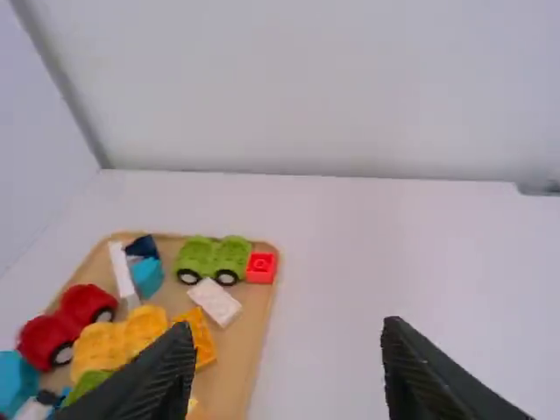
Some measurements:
what depth is the white brick located at (216, 302) at
Roughly is fine.
It's 0.39 meters away.
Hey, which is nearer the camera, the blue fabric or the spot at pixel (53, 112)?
I can't spot any blue fabric.
In this picture, how far from the camera is the spot at pixel (399, 33)? Roughly is fine.
Approximately 0.44 meters.
Where in the image do you see the small red brick, and how far from the camera (in m)?
(260, 266), 0.42 meters
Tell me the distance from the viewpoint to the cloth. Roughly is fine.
I can't tell, because I don't see any cloth.
Work out how far the spot at pixel (305, 320) is from the camera's viewpoint. Roughly is fine.
I'd say 0.38 meters.
